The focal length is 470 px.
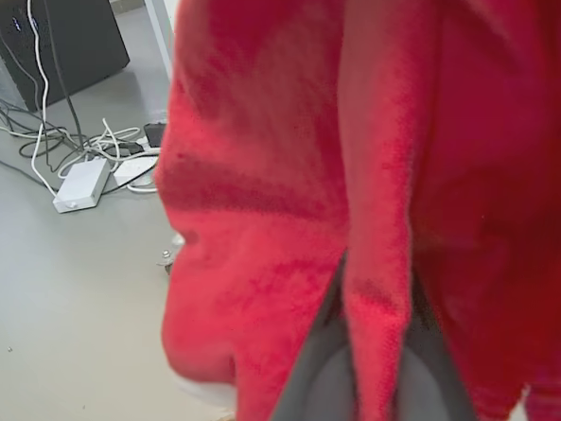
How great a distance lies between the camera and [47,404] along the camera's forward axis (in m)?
0.757

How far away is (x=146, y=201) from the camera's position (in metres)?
1.206

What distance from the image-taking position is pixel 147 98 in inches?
75.66

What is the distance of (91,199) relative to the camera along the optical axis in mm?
1237

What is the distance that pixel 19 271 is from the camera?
106.0 centimetres

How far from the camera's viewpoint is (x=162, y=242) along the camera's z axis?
1050 millimetres

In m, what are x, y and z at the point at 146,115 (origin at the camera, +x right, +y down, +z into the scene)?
(-0.460, -0.329, 1.770)

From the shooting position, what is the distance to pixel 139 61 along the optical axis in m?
2.334

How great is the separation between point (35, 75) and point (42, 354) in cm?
130.9

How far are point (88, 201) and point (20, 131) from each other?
669mm

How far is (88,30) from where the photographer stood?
206.4 cm

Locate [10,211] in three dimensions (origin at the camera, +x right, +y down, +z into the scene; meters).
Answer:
(-0.651, 0.006, 1.280)

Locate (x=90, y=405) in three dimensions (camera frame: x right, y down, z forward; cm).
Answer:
(-27.9, 29.1, 73.8)

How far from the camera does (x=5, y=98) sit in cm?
189.9

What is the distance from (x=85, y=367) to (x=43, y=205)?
599 mm

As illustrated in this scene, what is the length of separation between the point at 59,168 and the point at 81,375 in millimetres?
801
